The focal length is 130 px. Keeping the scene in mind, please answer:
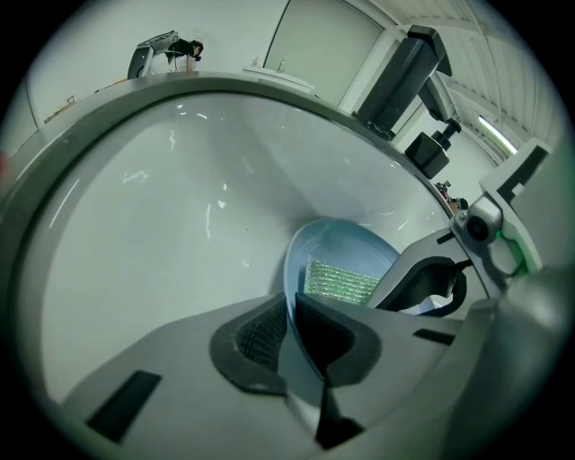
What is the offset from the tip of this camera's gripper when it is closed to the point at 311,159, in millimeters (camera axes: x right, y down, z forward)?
(17, -126, 24)

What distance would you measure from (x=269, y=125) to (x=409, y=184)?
0.791 ft

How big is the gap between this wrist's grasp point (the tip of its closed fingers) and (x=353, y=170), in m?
0.153

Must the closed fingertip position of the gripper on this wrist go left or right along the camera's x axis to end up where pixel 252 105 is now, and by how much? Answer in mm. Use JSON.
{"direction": "left", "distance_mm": 38}

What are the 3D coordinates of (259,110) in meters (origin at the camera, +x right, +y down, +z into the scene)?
(-0.024, -0.101, 0.093)

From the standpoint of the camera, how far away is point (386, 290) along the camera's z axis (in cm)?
9.8

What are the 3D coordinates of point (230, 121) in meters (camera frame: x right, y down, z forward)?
(-0.047, -0.087, 0.089)

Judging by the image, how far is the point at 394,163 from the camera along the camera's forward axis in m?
0.155

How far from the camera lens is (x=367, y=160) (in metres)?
0.147

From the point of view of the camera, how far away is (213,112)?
0.077 meters

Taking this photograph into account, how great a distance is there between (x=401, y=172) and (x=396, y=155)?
0.035m

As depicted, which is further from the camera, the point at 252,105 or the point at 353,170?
the point at 353,170

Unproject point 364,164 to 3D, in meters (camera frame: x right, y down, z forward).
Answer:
(0.097, -0.081, 0.150)

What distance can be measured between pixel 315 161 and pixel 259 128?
0.219 feet

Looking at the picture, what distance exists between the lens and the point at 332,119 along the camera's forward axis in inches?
4.36

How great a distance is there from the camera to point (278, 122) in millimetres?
104

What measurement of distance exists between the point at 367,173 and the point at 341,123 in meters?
0.077

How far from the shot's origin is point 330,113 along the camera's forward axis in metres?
0.106

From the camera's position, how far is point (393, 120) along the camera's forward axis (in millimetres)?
128

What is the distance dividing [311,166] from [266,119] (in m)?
0.066

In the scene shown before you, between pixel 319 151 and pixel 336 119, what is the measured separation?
3.8 cm

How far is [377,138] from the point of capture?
0.128 meters

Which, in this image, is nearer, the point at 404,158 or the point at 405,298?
the point at 405,298
